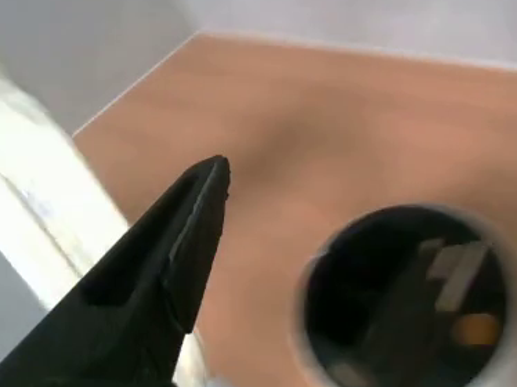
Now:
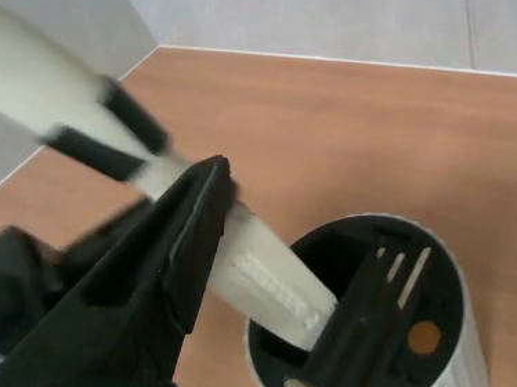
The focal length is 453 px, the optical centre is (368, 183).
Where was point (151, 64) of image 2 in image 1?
[190, 48]
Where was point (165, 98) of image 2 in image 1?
[202, 83]
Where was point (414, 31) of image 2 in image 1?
[455, 24]
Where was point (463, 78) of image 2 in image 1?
[503, 74]
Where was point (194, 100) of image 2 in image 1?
[231, 86]
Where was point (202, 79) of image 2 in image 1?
[239, 66]
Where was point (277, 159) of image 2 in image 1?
[312, 147]
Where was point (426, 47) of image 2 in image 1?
[467, 42]
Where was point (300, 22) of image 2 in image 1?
[341, 12]
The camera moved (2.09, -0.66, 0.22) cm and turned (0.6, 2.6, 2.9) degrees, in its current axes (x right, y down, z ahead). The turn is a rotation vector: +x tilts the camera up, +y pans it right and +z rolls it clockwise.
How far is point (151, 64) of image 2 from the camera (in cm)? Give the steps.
Match in image 1: (190, 48)
Lens distortion: small
With the camera's turn undone = (190, 48) rotated by (-0.6, -2.6, -2.9) degrees = (160, 60)
Disparity in x = 160 - 151 = 9 px, too small to triangulate
Estimated depth ≈ 103.7 cm
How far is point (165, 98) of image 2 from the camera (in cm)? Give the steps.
Match in image 1: (202, 83)
Lens distortion: small
With the camera's turn undone = (202, 83) rotated by (-0.6, -2.6, -2.9) degrees = (174, 95)
Disparity in x = 174 - 165 = 9 px, too small to triangulate
Estimated depth ≈ 95.8 cm
